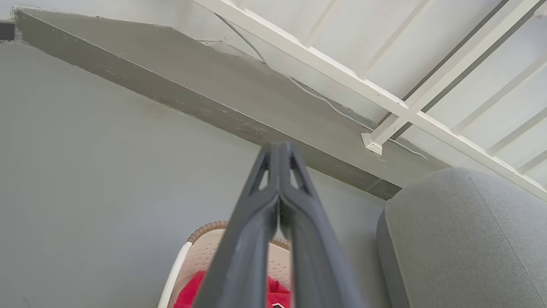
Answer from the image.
whether the spot at (525, 63) is farther from the viewer than the basket at (195, 241)
Yes.
The spot at (544, 54) from the basket at (195, 241), distance? I need it in cm. Tell me briefly.
Approximately 102.5 centimetres.
When you look at this picture and think about how far things are from the camera, which would you say is nearer, the spot at (336, 104) or the spot at (25, 226)? Answer in a sentence.
It looks like the spot at (25, 226) is nearer.
What's the distance to the spot at (282, 3) from the camera position? I need it in cm. Tell me briefly.
About 78.6 centimetres.
How much is the distance from the spot at (25, 226) to the spot at (525, 63)? I need it in cm. Answer in a sentence.
That's roughly 130.5 centimetres.
What distance is the spot at (365, 219) from the camera at? I need it in cm. Tell me briefly.
About 84.9 centimetres from the camera.
Can you tell how far the spot at (494, 268) is from the camera? I need it in cm. Answer in a sentence.
I'd say 48.2 centimetres.
how far is it the spot at (336, 104) to the spot at (494, 268)
I need it in cm. Tell me briefly.
About 70.9 centimetres, straight-line.
